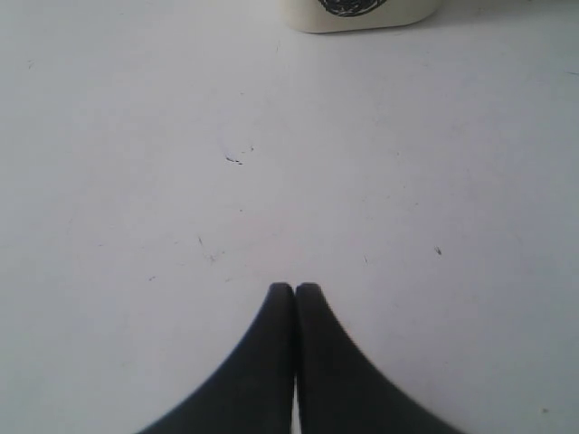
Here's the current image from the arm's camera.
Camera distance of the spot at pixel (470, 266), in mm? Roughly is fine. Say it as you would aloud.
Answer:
Two hundred forty-three millimetres
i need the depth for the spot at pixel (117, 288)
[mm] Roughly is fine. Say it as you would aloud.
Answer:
Two hundred fifty-three millimetres
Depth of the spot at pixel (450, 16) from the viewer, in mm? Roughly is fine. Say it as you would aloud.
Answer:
Four hundred fourteen millimetres
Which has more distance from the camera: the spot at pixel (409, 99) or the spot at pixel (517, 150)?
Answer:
The spot at pixel (409, 99)
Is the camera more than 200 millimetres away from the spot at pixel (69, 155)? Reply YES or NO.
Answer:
YES
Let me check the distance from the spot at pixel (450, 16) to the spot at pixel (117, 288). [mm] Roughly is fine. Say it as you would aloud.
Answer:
Three hundred sixty-six millimetres
